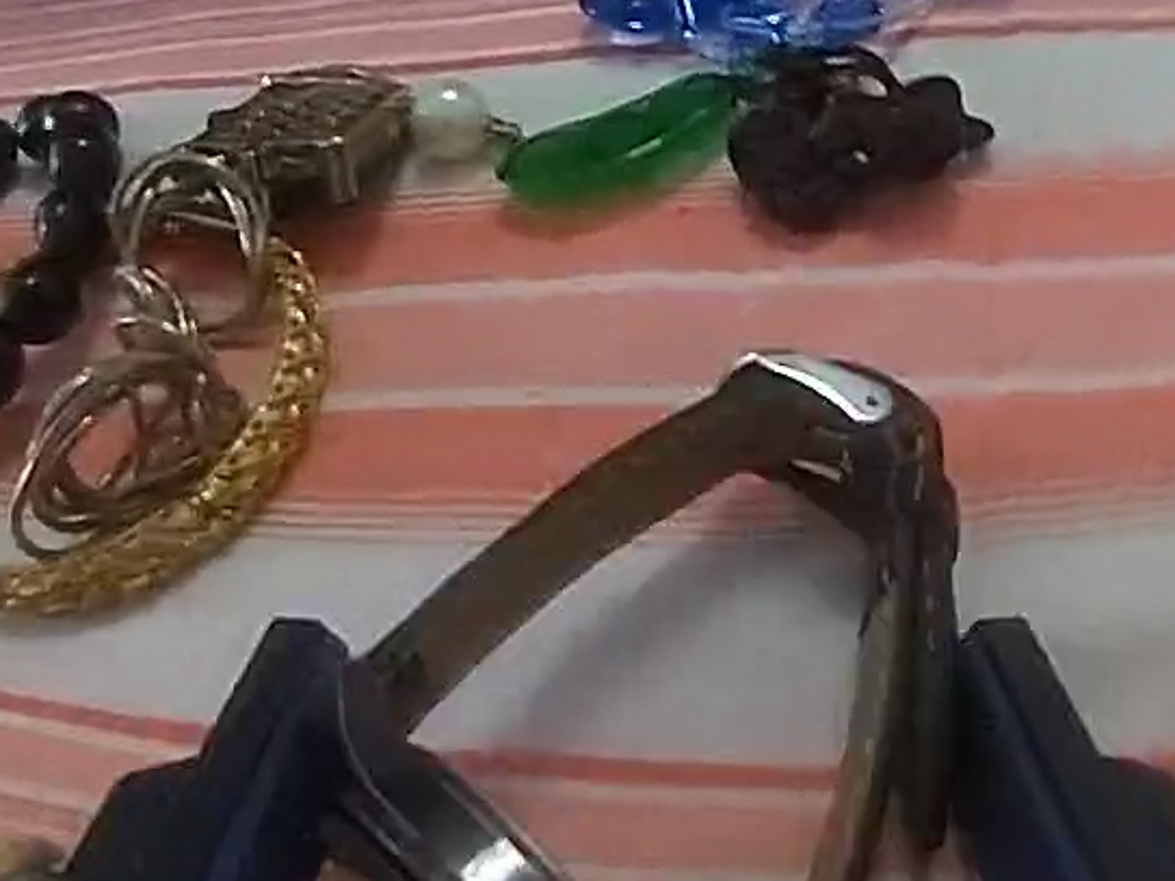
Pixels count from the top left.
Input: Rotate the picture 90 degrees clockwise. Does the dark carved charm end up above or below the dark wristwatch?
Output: below
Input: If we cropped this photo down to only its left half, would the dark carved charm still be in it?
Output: no
